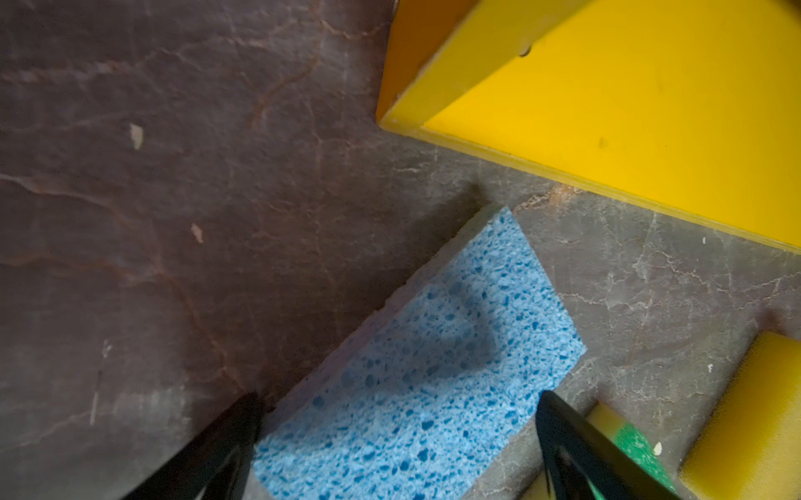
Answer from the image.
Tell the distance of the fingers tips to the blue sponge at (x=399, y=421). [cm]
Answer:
0.9 cm
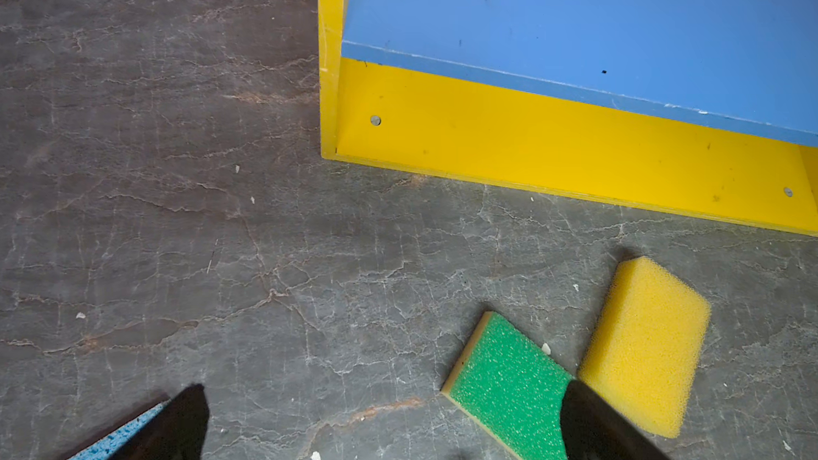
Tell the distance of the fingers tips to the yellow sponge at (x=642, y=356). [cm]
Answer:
28.4 cm
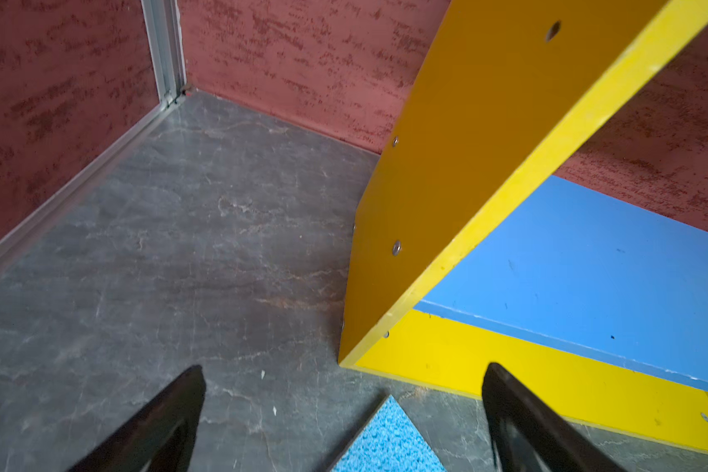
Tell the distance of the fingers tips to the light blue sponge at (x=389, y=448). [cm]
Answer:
19.1 cm
